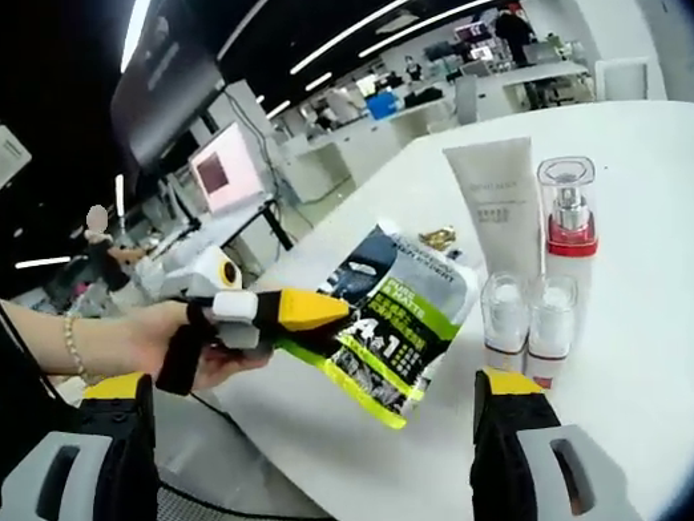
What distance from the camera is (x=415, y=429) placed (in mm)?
210

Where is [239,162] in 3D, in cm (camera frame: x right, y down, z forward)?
(-29.5, -27.6, 71.7)

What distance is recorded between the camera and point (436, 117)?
2488 millimetres

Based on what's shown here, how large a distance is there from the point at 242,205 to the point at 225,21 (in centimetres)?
311.7

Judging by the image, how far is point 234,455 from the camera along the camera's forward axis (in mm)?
256

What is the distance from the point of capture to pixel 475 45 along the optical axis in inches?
130.88

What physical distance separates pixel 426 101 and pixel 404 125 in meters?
0.348

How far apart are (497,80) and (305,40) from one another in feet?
11.085

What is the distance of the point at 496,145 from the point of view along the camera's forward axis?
0.459ft

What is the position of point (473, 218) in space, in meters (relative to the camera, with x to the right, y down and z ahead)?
(0.088, -0.028, 0.180)

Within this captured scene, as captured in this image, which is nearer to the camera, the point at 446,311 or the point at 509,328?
the point at 509,328

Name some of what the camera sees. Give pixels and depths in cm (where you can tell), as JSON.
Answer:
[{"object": "white tube", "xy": [492, 205], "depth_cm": 16.3}, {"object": "red band", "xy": [573, 249]}, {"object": "gold wrapper", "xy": [439, 238], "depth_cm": 43.8}]

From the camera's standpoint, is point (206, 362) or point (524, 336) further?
point (206, 362)

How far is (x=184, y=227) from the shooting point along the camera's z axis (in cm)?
128.8

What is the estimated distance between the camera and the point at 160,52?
18.44 inches

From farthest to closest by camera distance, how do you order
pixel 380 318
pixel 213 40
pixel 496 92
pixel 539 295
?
pixel 213 40, pixel 496 92, pixel 380 318, pixel 539 295

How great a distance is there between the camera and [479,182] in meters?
0.161

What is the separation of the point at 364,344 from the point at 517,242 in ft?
0.409
